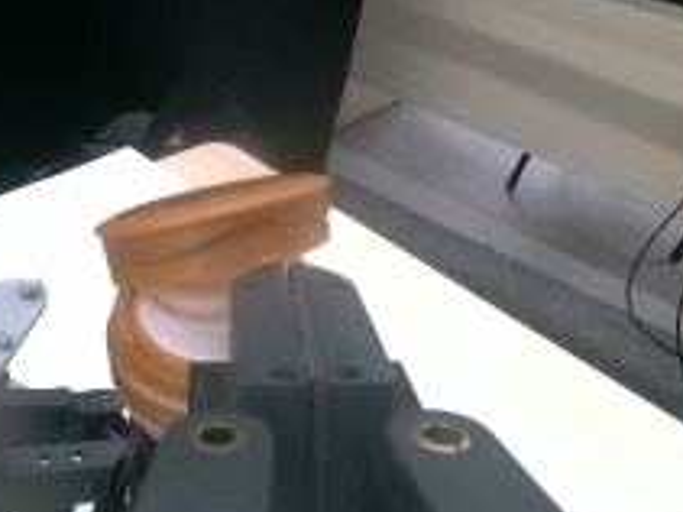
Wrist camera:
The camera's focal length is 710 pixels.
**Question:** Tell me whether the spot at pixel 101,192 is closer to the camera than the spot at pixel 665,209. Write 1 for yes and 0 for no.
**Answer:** 1

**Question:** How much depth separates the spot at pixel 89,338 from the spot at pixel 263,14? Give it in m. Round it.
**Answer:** 0.8

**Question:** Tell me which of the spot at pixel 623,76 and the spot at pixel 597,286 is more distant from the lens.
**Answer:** spot at pixel 597,286

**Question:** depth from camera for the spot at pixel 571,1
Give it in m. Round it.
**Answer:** 1.4

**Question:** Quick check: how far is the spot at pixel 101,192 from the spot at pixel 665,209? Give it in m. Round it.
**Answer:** 1.2

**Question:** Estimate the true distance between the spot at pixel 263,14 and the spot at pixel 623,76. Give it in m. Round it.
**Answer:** 0.7

